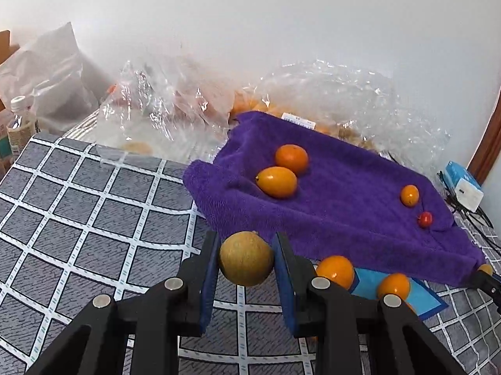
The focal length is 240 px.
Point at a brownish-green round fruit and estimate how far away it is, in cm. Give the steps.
Location: (247, 258)
Edges: (226, 278), (264, 240)
Apparent size = √((264 − 226)² + (278 − 240)²) = 54 px
Real size ≈ 2.4 cm
Depth = focal length × real size ÷ apparent size = 240 × 2.4 ÷ 54 = 10.7 cm
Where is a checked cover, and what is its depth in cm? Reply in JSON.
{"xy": [65, 218], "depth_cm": 15.7}
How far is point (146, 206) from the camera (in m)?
0.196
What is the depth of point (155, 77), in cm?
29.9
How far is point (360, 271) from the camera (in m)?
0.194
